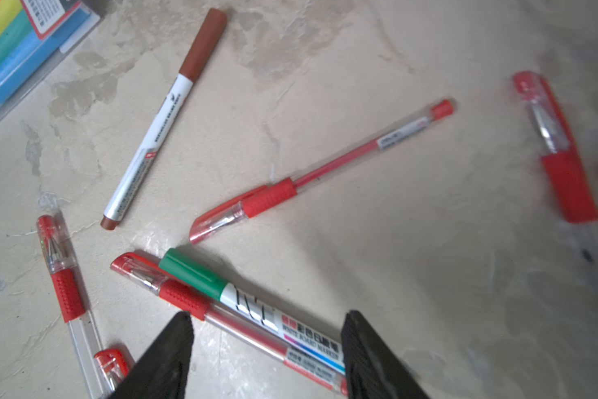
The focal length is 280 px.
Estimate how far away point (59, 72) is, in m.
0.203
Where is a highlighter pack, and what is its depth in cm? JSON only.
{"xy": [4, 23], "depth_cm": 19.9}
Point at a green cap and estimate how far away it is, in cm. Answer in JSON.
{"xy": [178, 264], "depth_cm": 15.5}
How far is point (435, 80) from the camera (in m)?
0.144
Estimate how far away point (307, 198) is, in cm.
15.3
